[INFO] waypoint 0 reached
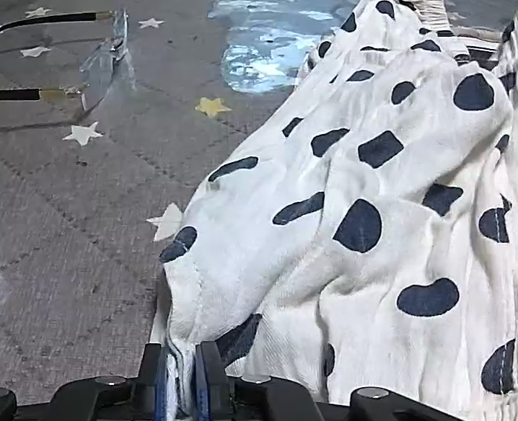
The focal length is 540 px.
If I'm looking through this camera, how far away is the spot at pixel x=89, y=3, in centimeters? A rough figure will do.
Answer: 48 centimetres
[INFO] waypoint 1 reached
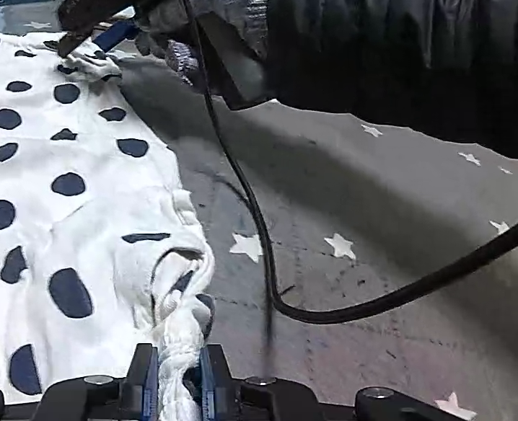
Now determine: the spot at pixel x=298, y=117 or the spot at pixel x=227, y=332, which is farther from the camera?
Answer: the spot at pixel x=298, y=117
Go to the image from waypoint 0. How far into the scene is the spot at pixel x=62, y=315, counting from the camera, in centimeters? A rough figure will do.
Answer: 18 centimetres
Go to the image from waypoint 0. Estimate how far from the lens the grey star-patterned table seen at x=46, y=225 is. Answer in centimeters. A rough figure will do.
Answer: 22 centimetres
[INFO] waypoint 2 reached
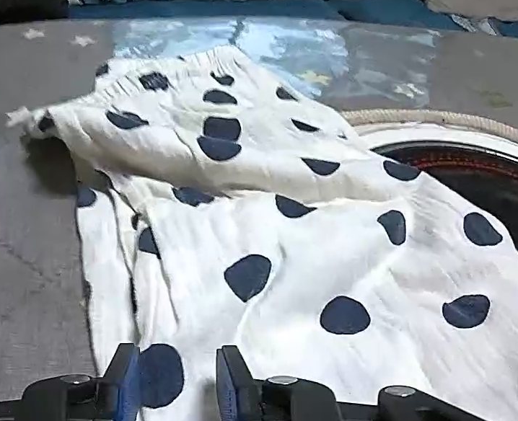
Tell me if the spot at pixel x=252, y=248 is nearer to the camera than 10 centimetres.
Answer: no
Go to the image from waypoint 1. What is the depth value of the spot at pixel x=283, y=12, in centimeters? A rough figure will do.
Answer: 31 centimetres
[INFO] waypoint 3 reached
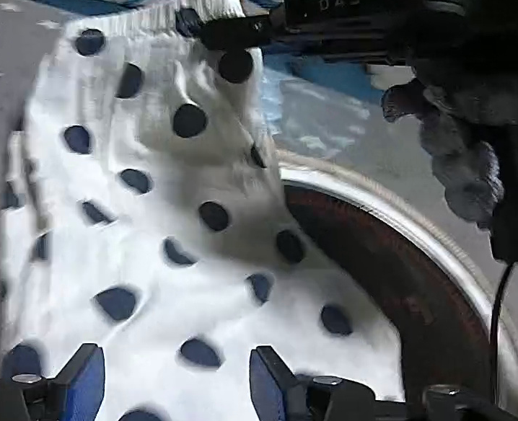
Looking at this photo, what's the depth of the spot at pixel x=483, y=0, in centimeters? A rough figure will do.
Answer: 22 centimetres
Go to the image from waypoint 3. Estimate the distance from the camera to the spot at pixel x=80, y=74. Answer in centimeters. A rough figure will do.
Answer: 31 centimetres
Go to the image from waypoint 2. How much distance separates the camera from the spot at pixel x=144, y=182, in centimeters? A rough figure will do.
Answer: 24 centimetres
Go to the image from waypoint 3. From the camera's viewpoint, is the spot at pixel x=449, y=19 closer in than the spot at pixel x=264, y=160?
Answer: yes
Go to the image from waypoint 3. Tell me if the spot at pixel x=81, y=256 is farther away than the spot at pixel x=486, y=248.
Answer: no
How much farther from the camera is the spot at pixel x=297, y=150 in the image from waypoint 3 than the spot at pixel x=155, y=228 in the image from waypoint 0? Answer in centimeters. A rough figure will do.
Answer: 22 centimetres
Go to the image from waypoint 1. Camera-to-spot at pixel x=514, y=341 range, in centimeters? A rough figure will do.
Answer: 27 centimetres
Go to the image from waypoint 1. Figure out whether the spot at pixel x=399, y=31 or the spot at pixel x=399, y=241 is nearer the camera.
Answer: the spot at pixel x=399, y=31
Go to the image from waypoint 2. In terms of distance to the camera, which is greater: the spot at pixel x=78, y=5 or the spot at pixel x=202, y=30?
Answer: the spot at pixel x=78, y=5
